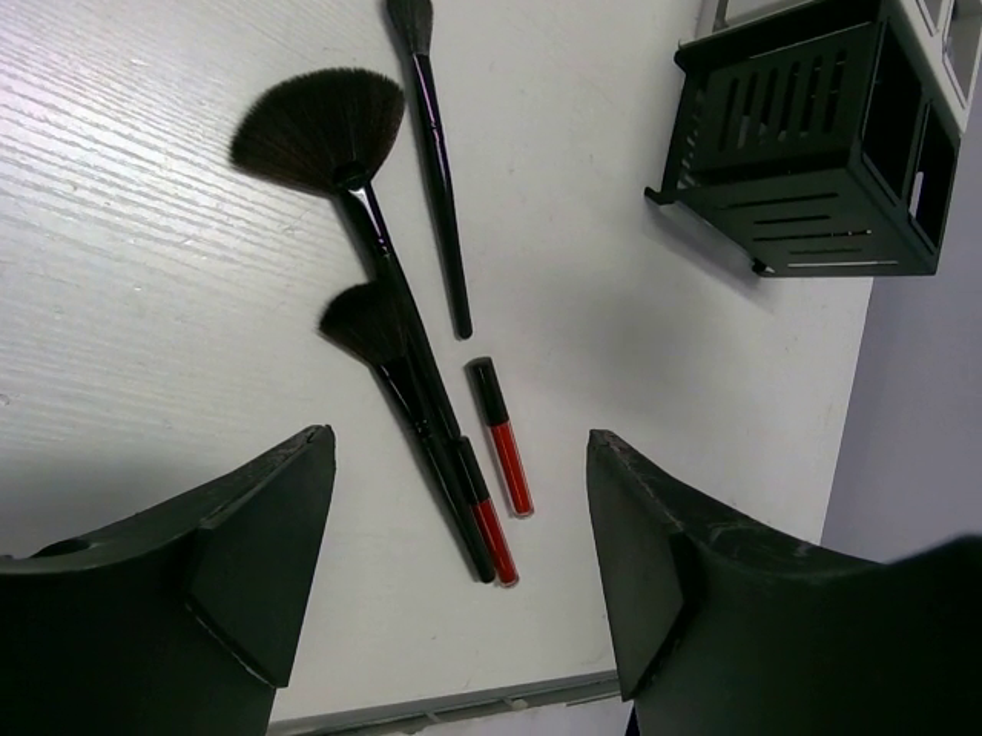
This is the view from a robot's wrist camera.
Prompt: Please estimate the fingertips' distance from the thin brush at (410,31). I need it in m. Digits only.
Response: 0.221

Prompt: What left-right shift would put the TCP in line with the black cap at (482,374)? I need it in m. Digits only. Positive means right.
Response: 0.006

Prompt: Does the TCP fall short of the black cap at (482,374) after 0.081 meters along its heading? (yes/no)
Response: Yes.

